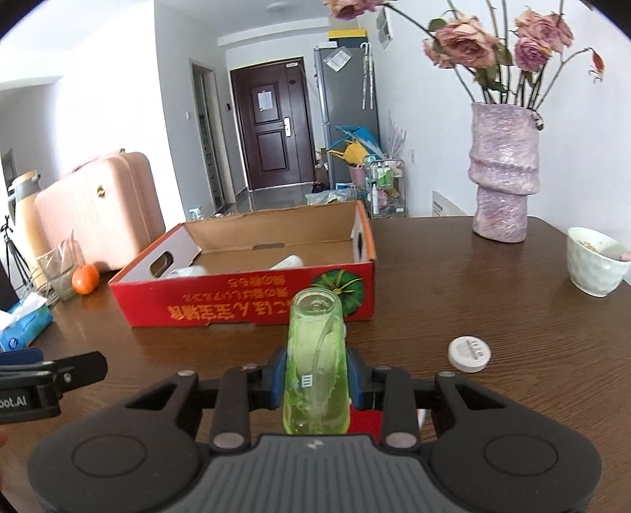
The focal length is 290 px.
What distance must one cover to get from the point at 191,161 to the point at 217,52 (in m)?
2.141

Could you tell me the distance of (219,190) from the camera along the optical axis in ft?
11.893

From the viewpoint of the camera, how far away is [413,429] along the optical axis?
60 millimetres

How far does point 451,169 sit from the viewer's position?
1.099 m

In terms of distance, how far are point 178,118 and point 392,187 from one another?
88.78 inches

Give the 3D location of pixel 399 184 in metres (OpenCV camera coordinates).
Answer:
(0.568, -0.692, 1.881)

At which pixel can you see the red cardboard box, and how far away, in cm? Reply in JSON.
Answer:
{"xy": [244, 304], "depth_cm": 30.5}

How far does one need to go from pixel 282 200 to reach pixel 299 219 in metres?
3.494

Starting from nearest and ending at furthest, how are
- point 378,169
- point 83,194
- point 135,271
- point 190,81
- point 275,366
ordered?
1. point 275,366
2. point 135,271
3. point 83,194
4. point 378,169
5. point 190,81

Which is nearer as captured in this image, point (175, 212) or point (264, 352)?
point (264, 352)

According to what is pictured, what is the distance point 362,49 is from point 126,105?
2337mm

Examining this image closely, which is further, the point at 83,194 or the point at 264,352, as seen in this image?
the point at 83,194

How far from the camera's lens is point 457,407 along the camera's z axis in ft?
0.218

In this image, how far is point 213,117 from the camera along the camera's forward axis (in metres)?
3.376

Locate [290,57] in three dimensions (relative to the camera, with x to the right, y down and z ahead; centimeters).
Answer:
(-39.4, -344.4, 344.5)

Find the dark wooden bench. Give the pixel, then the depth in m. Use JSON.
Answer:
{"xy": [472, 284], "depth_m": 0.343}

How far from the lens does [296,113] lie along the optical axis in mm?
3961

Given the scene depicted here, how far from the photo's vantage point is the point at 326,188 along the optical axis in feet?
11.781

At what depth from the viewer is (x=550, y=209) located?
0.504m
